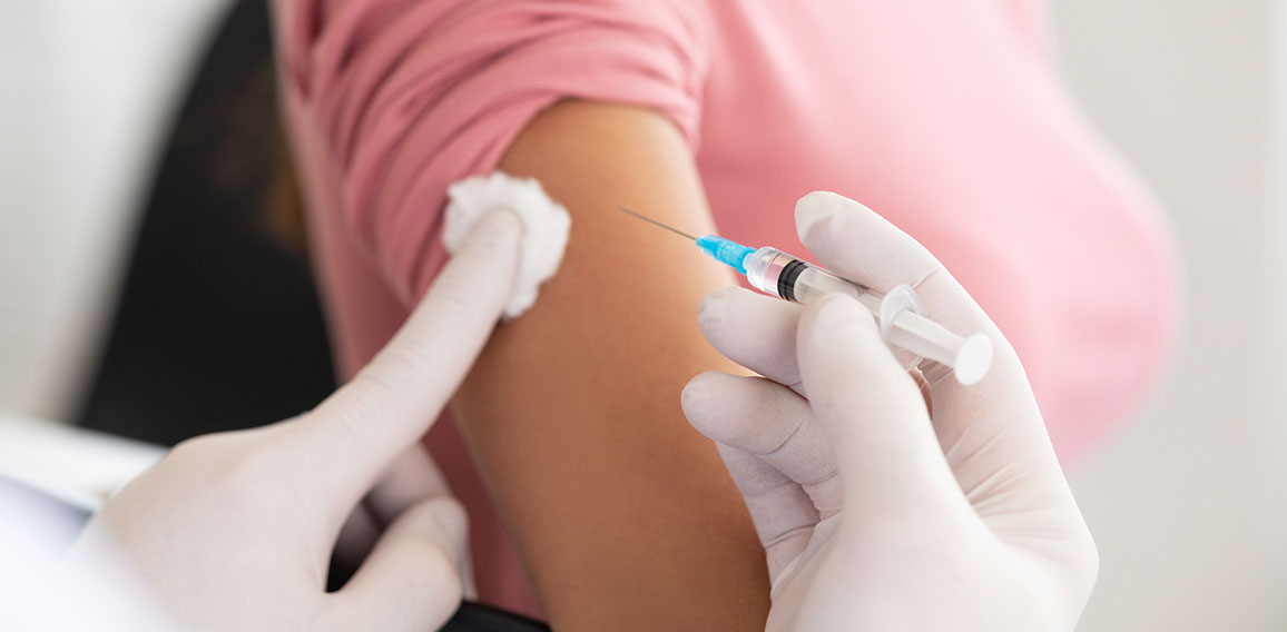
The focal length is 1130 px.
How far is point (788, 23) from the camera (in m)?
0.42
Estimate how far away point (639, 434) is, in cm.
31.2
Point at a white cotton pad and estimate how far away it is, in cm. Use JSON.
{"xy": [534, 227], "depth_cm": 32.8}
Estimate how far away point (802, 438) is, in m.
0.27
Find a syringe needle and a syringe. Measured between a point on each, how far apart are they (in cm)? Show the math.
Syringe needle: at (657, 223), depth ≈ 32.2 cm
Syringe: at (824, 284), depth ≈ 27.0 cm
Difference in the image plane ≈ 4.4 cm
Depth difference = 32.2 − 27.0 = 5.2 cm
Distance = √(difference in the image plane² + depth difference²) = √(4.4² + 5.2²) = 6.8 cm
